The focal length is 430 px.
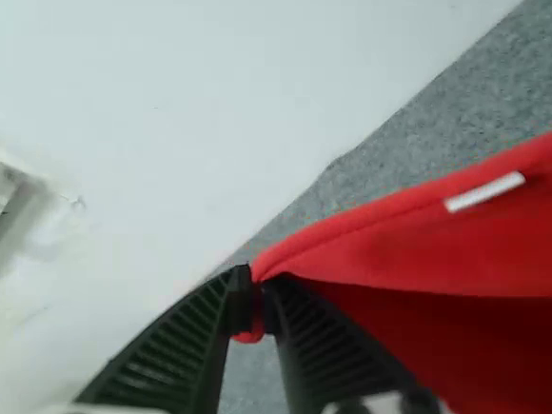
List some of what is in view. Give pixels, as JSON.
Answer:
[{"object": "white tag", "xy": [484, 190]}]

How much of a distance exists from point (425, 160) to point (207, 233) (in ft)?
0.925

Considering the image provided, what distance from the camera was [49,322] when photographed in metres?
0.640

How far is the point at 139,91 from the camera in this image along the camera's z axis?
42.5cm

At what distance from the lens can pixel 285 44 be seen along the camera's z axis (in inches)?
15.73

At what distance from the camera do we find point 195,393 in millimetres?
83

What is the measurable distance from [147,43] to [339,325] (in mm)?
371

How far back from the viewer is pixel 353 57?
0.407 m

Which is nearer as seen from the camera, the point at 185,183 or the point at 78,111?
the point at 78,111

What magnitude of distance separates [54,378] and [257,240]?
0.483 metres

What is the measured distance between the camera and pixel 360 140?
45.6 centimetres

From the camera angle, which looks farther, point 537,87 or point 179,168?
point 179,168

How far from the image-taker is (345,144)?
45.9 cm

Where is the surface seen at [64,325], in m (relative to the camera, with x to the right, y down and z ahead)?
(-0.315, 0.177, 0.645)

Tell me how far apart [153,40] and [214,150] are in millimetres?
124

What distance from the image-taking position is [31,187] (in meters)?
0.491

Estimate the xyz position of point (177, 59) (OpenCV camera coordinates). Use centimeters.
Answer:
(-9.3, -13.9, 40.7)

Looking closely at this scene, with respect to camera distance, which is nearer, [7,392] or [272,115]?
[272,115]
